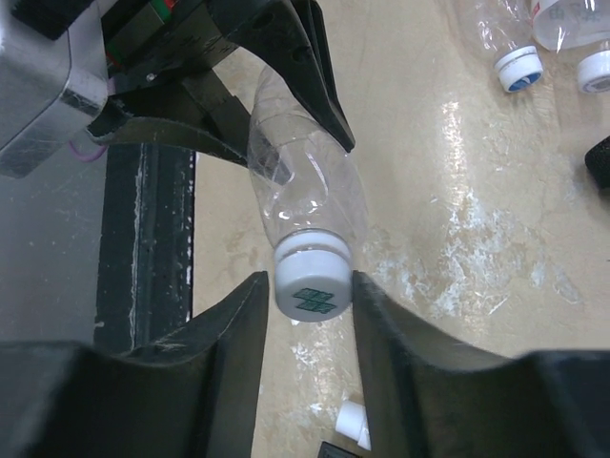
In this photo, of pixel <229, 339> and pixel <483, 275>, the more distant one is pixel <483, 275>.
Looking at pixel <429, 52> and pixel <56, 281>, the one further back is pixel <56, 281>.
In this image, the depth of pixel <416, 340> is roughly 3.1 inches.
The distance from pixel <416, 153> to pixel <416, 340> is 11.2 inches.
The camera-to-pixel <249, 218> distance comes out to 14.6 inches.
